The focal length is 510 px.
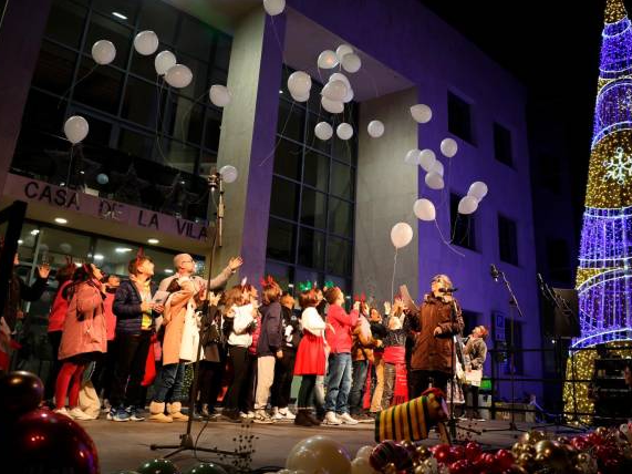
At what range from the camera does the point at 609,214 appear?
27.4 ft

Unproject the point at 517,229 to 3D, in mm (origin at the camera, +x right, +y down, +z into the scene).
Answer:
(6661, -239, 16340)

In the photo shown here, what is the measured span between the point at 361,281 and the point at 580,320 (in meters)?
6.35

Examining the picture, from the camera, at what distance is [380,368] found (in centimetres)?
935

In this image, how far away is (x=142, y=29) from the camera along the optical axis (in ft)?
40.0

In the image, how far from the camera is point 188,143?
1224 centimetres

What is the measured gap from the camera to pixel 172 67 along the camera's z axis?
8.70 metres

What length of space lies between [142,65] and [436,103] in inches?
313

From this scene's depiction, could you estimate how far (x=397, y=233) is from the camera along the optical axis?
10487mm

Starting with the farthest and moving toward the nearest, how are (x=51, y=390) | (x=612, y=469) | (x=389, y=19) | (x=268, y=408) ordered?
(x=389, y=19) → (x=268, y=408) → (x=51, y=390) → (x=612, y=469)

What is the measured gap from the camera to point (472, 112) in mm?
15947

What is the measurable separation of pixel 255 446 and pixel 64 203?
6.16 m

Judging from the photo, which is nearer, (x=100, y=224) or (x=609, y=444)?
(x=609, y=444)

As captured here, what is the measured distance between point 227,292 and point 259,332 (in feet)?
2.83

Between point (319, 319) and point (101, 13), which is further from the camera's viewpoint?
point (101, 13)

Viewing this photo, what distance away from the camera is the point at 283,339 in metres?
7.28

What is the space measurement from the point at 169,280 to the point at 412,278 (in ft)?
25.5

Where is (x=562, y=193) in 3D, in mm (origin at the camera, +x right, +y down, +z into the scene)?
(9005, -1599, 17898)

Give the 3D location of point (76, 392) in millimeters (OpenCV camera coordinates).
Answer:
(-2579, 1687, 5758)

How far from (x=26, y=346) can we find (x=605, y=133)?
10.8m

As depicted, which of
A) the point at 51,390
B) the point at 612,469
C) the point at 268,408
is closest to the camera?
the point at 612,469

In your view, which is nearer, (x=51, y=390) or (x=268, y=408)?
(x=51, y=390)

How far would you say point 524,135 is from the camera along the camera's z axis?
57.3ft
